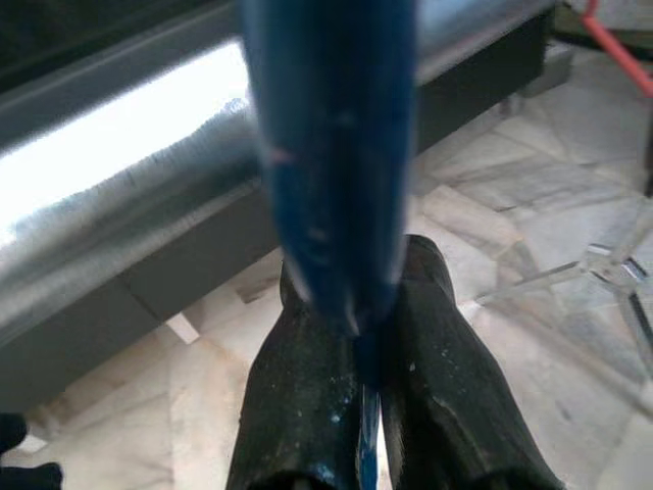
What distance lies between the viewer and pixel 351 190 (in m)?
0.075

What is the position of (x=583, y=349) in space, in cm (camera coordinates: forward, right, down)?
(80.3, 50.7, 20.0)

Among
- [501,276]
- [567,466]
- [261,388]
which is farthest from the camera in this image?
[501,276]

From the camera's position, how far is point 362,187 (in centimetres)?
7.5

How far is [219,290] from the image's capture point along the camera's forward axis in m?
1.082

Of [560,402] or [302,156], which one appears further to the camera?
[560,402]

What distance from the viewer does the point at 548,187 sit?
1.086 meters

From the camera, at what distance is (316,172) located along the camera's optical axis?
0.075 metres

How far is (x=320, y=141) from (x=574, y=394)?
0.873m

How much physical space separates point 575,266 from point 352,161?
0.676 m

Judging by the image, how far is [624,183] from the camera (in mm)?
1039

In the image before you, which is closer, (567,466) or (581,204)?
(567,466)

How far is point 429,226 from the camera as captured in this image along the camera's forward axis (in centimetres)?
108.2

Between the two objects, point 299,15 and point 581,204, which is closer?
point 299,15

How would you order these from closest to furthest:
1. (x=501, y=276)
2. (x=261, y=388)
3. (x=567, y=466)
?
(x=261, y=388), (x=567, y=466), (x=501, y=276)

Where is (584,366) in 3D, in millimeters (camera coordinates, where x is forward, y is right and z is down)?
(782, 495, 228)

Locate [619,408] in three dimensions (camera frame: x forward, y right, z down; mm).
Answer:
(725, 522, 286)

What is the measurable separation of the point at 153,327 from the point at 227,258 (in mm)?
195

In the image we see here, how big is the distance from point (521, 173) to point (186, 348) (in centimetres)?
100.6

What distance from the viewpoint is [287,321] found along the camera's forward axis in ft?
0.233

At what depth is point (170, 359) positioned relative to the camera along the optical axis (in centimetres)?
97.6

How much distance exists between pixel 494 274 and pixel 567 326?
18.2 cm

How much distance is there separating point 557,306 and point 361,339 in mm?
938
